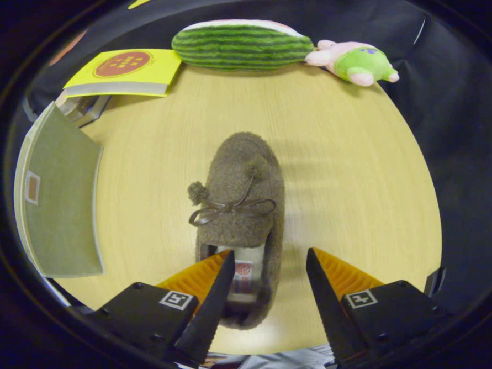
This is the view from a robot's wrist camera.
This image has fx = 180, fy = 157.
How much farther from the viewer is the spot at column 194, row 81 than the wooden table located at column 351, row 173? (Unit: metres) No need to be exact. Around 0.09 m
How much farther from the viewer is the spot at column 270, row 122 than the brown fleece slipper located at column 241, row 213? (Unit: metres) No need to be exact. Around 0.13 m
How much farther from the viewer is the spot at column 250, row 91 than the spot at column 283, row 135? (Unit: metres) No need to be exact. Around 0.04 m
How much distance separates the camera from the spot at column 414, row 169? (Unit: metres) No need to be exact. Around 0.22 m
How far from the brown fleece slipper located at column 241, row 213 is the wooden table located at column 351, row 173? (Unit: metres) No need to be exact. Around 0.19 m
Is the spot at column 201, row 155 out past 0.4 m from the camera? No
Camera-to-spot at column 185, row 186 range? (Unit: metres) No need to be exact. Around 0.23 m
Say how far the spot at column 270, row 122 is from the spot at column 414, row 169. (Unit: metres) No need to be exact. Around 0.29 m
